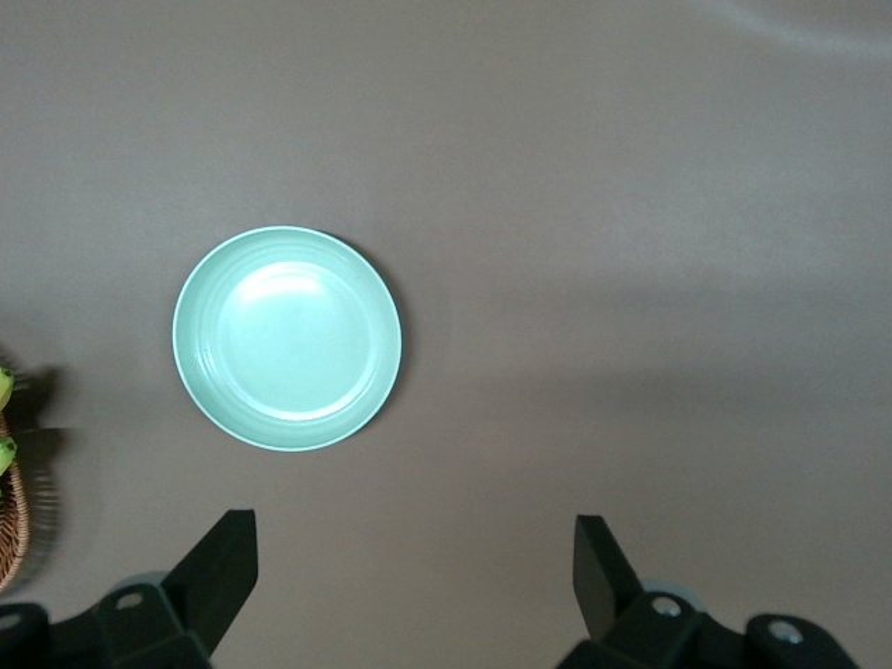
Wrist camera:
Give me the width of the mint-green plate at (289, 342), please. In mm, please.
199 millimetres
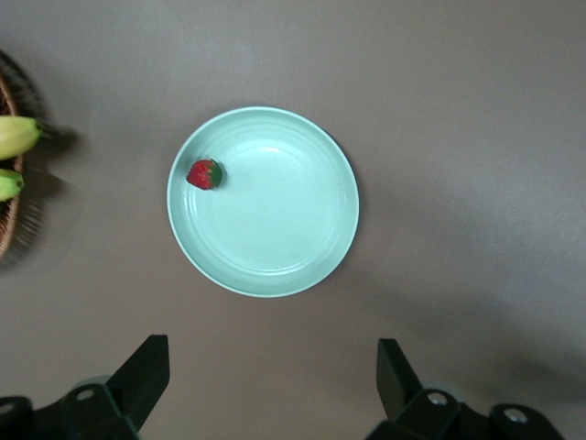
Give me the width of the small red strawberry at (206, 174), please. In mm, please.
32 millimetres
